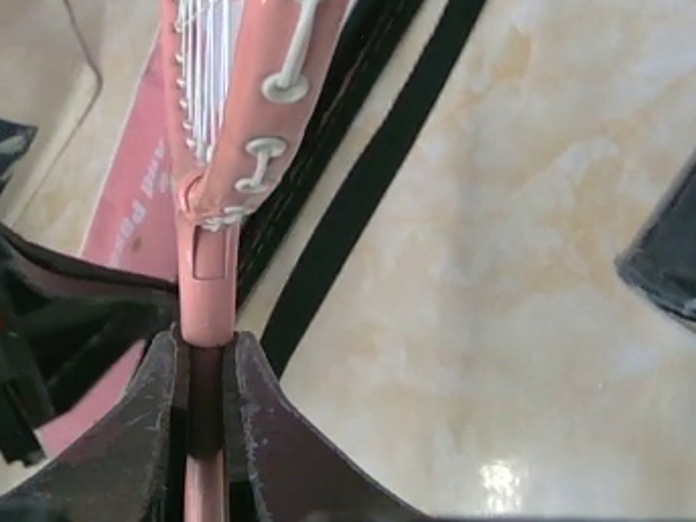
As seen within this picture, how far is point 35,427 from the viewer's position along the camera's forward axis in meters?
0.311

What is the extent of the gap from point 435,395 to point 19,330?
15.5 cm

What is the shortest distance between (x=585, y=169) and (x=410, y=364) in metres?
0.097

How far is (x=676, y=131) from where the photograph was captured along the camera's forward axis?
0.261 metres

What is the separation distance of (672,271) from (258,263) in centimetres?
21.4

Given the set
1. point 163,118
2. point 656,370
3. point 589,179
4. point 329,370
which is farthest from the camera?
point 163,118

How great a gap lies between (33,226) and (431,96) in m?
0.345

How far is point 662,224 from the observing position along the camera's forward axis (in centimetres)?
20.4

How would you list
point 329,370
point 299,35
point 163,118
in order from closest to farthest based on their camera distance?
point 299,35, point 329,370, point 163,118

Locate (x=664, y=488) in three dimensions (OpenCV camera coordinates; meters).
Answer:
(0.092, 0.067, 0.251)

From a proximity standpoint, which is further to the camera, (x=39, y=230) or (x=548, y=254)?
(x=39, y=230)

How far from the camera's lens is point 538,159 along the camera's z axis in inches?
11.47

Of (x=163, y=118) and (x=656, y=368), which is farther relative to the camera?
(x=163, y=118)

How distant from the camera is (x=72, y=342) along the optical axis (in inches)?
12.58

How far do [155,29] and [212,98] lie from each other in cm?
39.3

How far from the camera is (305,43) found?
0.087 metres

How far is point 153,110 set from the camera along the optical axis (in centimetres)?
45.9

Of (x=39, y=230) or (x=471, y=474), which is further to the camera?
(x=39, y=230)

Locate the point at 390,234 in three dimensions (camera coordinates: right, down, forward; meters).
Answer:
(0.016, -0.011, 0.331)

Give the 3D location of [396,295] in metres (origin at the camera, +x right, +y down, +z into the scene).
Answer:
(0.019, 0.014, 0.325)

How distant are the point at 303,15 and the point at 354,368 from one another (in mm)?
260

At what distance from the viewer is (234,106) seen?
3.75 inches

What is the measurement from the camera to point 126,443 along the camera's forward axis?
89mm
